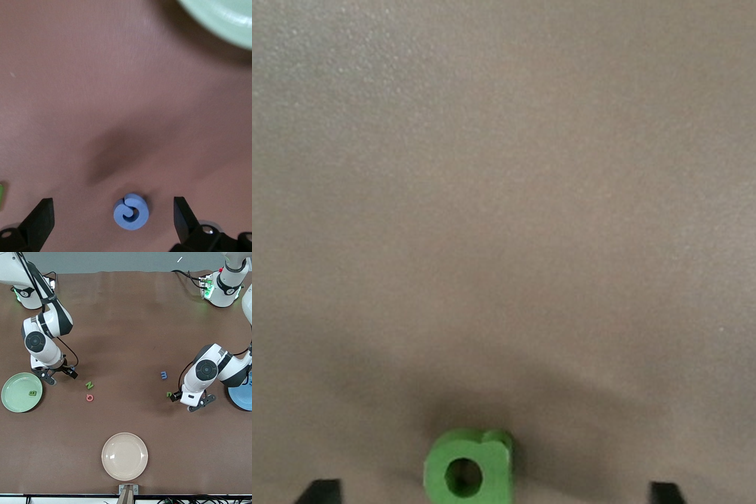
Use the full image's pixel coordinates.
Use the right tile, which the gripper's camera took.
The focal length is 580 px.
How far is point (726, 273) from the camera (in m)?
0.154
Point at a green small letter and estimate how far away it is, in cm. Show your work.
Pixel: (468, 479)
Endpoints: (425, 488), (512, 488)
Size in pixels = 512 - 425 = 87 px
Physical size ~ 2.4 cm
Distance = focal length * physical size / size in pixels = 580 * 2.4 / 87 = 16.0 cm
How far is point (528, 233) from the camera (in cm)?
15.4
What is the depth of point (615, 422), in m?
0.163
